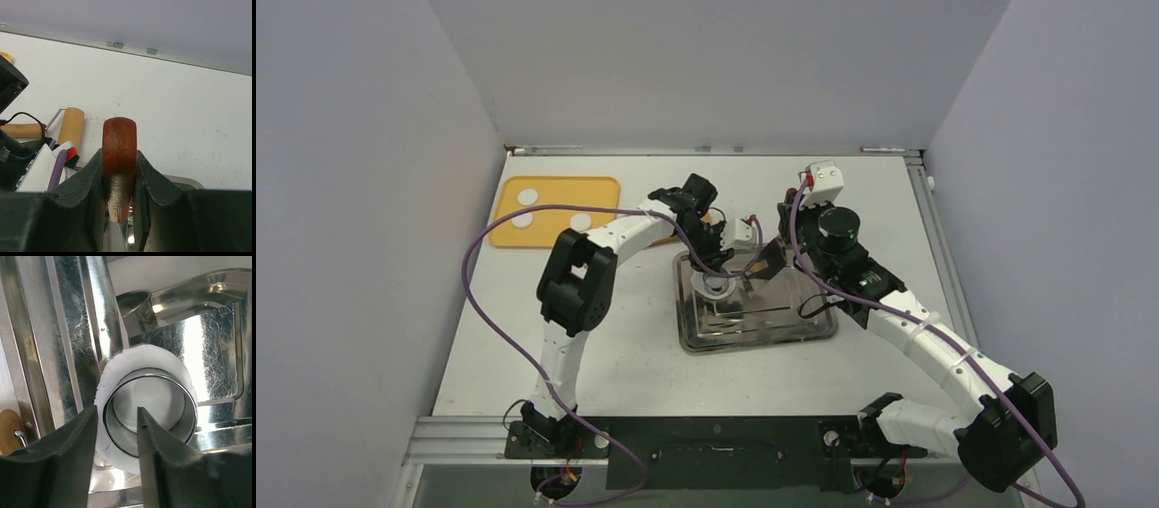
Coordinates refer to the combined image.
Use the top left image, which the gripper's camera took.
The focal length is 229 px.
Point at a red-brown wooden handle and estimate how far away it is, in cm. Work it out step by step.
Position in the image: (119, 136)
Opposite edges: (102, 170), (136, 170)
Span in pixels = 136 - 102 = 34 px
Actual span ≈ 1.6 cm
Depth = focal length · actual span / span in pixels = 229 · 1.6 / 34 = 10.8 cm
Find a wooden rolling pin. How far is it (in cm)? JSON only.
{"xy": [71, 123], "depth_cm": 43.1}
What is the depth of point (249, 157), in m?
0.422
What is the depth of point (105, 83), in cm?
52.8
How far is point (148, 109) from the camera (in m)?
0.485
